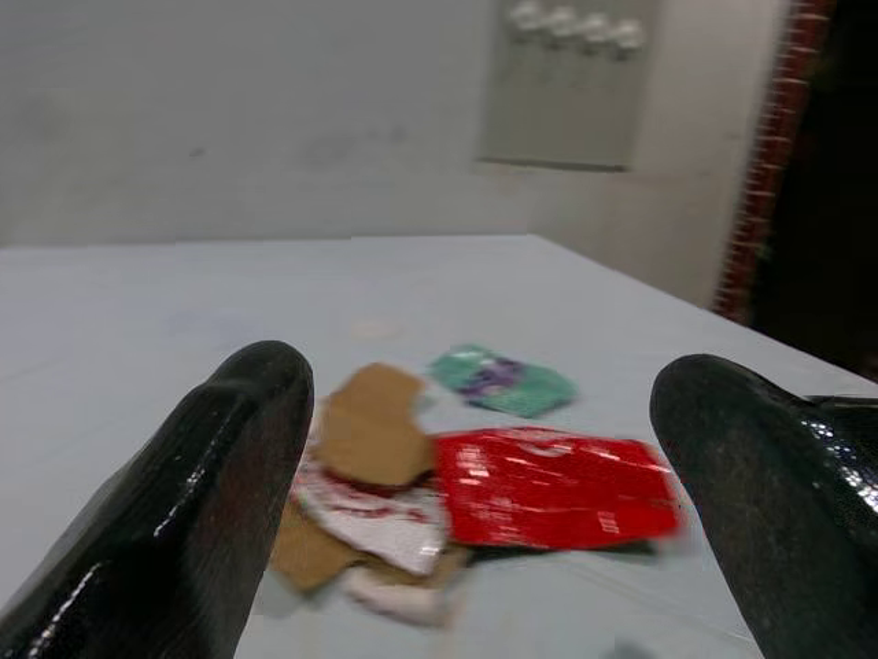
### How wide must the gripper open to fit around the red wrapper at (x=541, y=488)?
5.9cm

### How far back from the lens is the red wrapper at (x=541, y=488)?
26.8cm

